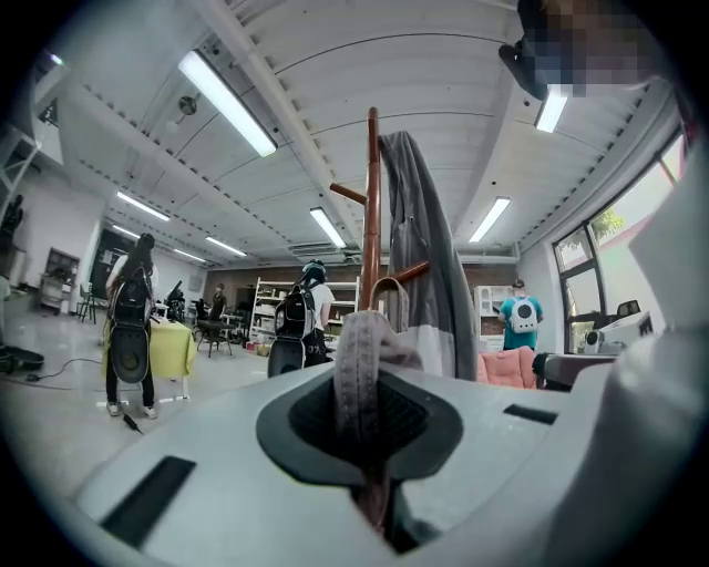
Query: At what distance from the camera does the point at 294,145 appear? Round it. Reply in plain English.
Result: The depth of the point at 294,145 is 148 centimeters.
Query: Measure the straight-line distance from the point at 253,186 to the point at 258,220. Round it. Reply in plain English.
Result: The distance separating the point at 253,186 and the point at 258,220 is roughly 100 centimeters.
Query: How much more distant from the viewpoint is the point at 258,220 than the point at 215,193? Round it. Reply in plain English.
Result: Taking the point at 215,193 as the reference, the point at 258,220 is farther away by 91 centimeters.
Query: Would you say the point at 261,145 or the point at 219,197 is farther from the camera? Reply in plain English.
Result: When the point at 261,145 and the point at 219,197 are compared by camera distance, the farther is the point at 219,197.
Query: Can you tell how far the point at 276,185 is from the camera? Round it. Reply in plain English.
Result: The point at 276,185 is at a depth of 211 centimeters.
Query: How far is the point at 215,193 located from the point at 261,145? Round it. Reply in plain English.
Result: The point at 261,145 lies at a distance from the point at 215,193 of about 174 centimeters.
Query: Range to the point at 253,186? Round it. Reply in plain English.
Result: Along the camera's viewing axis, the point at 253,186 is 209 centimeters out.
